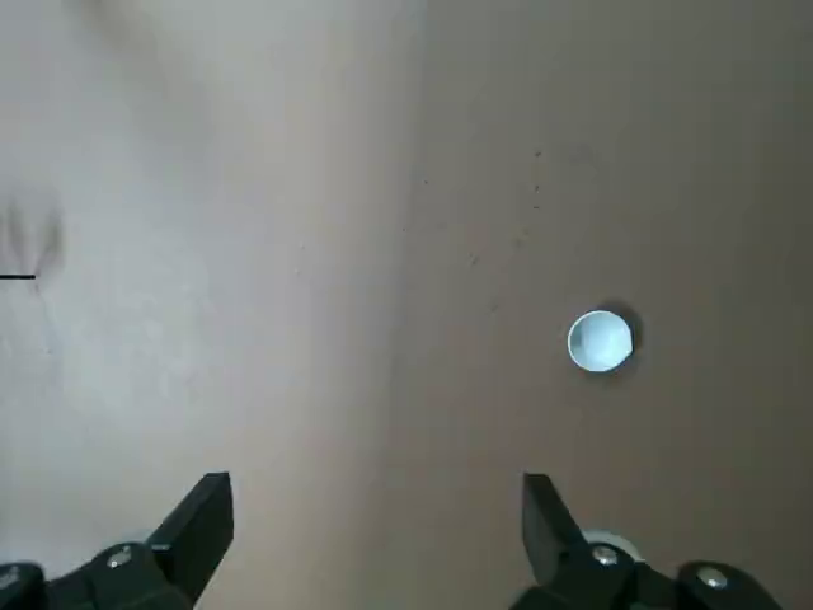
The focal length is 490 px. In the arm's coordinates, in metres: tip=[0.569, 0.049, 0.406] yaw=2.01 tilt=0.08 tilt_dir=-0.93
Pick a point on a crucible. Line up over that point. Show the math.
Crucible: pixel (598, 342)
Going straight down, the gripper lands at: (430, 308)
Error right in the image ≈ 0.183 m
Error up in the image ≈ -0.036 m
Image right, in the arm's axes = (cos(yaw), sin(yaw)) = (cos(2.01), sin(2.01)) = (-0.425, 0.905)
Image up, in the arm's axes = (-sin(yaw), cos(yaw)) = (-0.905, -0.425)
Move = error right × image right + error up × image up = 0.183 × (-0.425, 0.905) + (-0.036) × (-0.905, -0.425) = (-0.045, 0.181) m
Goal = tip + move = (0.569, 0.049) + (-0.045, 0.181) = (0.524, 0.230) m
Length of the move = √((-0.045)² + 0.181²) = 0.187 m
Lined up already (within 0.02 m)? 0.187 ≥ 0.02, so no
